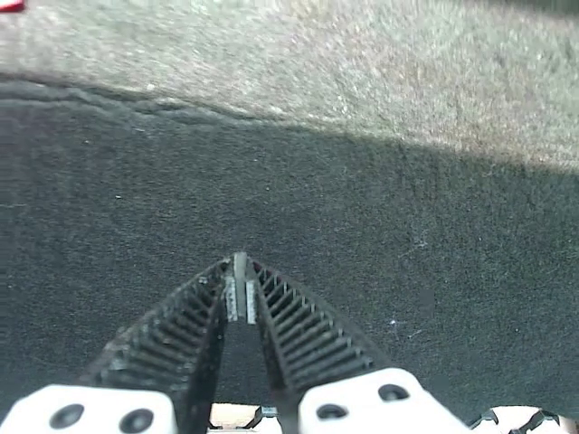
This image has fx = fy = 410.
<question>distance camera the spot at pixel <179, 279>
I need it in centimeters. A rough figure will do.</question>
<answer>approx. 24cm</answer>
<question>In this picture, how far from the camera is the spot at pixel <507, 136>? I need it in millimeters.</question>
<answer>approx. 208mm</answer>
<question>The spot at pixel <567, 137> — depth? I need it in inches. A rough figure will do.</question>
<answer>approx. 8in</answer>
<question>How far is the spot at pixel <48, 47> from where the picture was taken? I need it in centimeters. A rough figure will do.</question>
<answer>approx. 19cm</answer>
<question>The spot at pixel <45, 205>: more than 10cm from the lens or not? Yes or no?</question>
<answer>yes</answer>
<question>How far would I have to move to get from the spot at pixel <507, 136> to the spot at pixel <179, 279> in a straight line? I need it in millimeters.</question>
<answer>approx. 191mm</answer>
